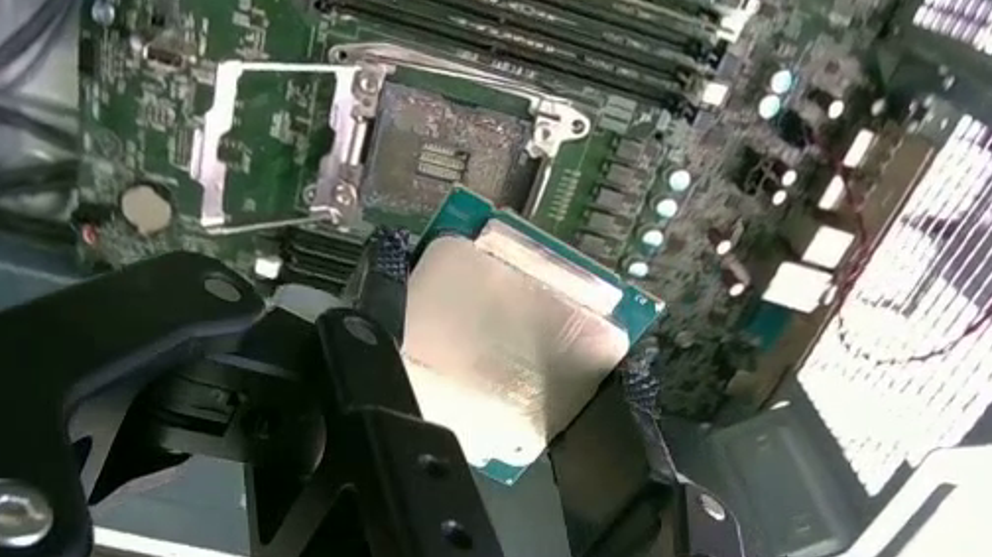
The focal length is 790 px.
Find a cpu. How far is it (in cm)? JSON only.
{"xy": [500, 363], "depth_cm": 14.8}
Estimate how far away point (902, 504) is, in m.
0.239
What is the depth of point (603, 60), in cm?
28.8
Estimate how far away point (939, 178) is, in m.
0.266
